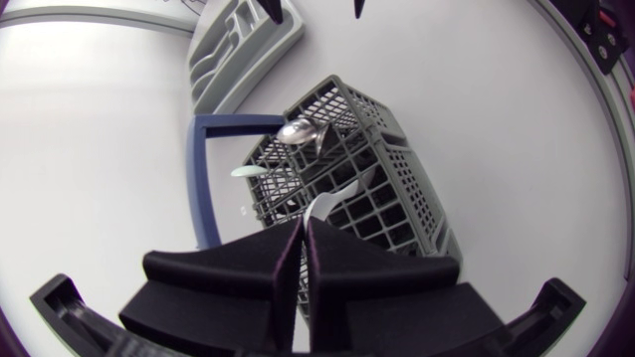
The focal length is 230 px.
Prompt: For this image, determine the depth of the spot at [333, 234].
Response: The depth is 8.1 centimeters.

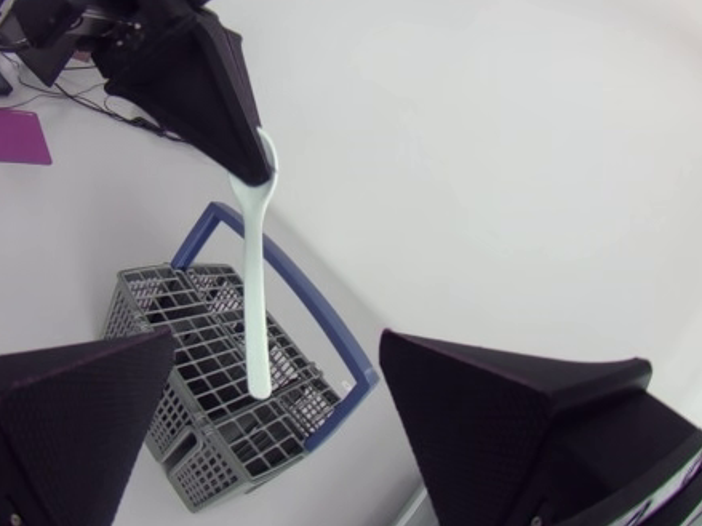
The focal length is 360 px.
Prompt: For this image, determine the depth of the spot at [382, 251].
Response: The depth is 83.5 centimeters.

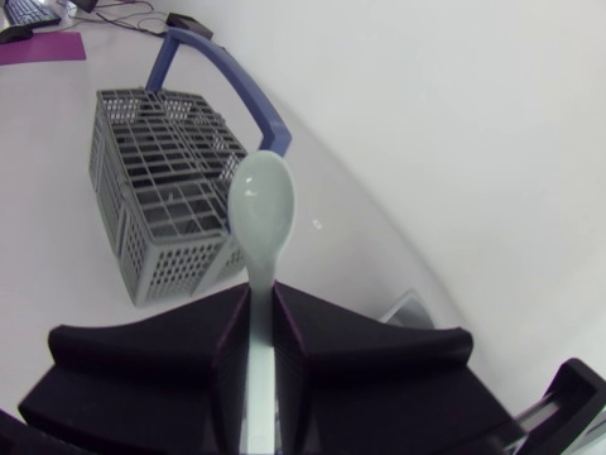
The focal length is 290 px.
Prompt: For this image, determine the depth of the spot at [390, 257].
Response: The depth is 59.3 centimeters.

